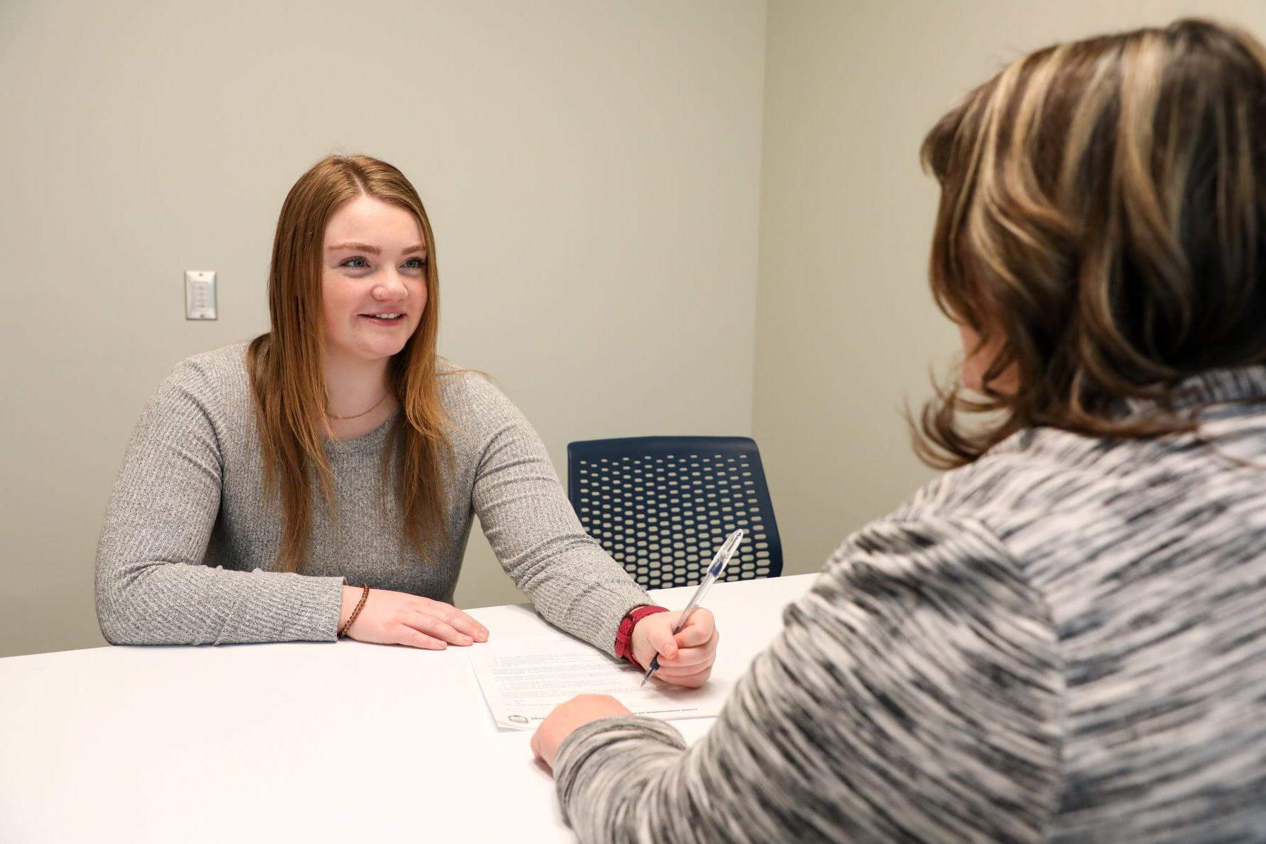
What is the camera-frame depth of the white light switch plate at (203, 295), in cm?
255.5
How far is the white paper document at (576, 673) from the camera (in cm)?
119.7
